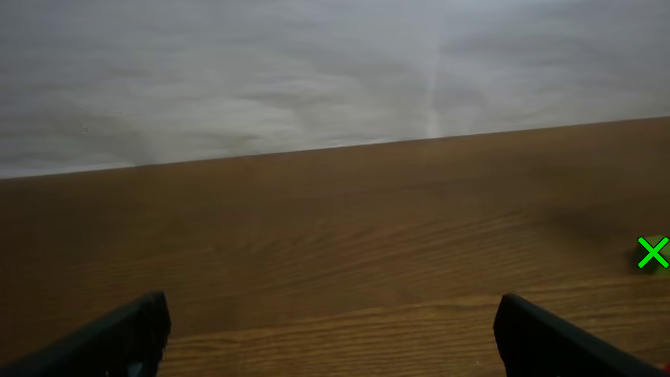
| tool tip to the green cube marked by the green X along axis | 214 millimeters |
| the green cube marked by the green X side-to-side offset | 303 millimeters to the right |
